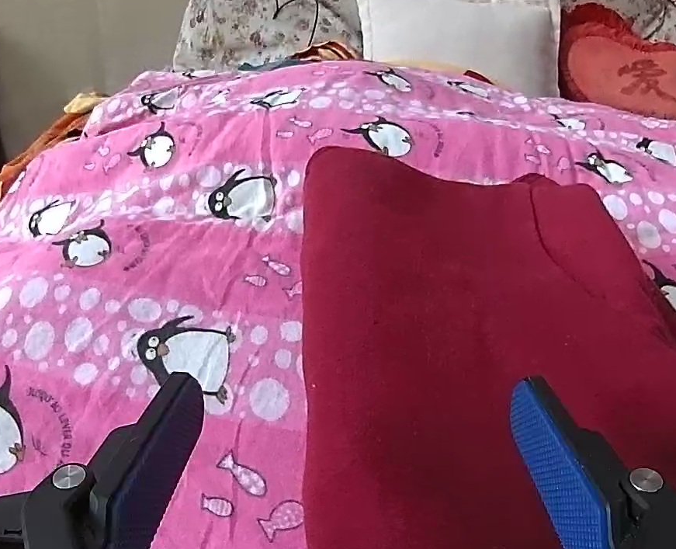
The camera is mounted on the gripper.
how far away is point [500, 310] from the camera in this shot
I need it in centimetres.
It's about 18.5 centimetres away.
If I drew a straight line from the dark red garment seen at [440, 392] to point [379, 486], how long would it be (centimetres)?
They're about 3.9 centimetres apart.
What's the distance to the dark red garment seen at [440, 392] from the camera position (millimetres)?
It's 157 millimetres away.
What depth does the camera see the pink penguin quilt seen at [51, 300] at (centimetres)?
About 23.8 centimetres.
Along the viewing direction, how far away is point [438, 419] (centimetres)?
Roughly 14.9 centimetres from the viewpoint.
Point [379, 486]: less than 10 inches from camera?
Yes.
